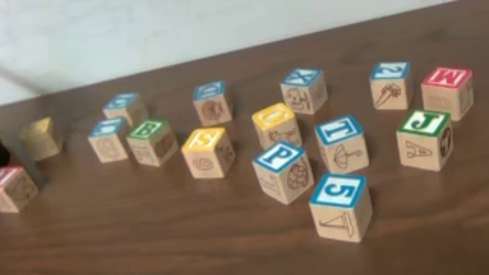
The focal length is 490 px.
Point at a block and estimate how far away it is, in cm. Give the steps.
Pixel: (339, 199)
Edges: (339, 239), (342, 174)
Size in pixels = √((342 - 339)² + (239 - 174)²) = 65 px
Actual size ≈ 4.1 cm
Distance from the camera = focal length · actual size / size in pixels = 490 · 4.1 / 65 = 30.9 cm
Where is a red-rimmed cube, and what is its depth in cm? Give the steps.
Pixel: (447, 85)
Edges: (422, 94), (473, 94)
Size in pixels = 473 - 422 = 51 px
Actual size ≈ 3.8 cm
Distance from the camera = focal length · actual size / size in pixels = 490 · 3.8 / 51 = 36.5 cm
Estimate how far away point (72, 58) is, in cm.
63.4
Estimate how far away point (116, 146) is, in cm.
45.9
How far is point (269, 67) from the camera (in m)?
0.556
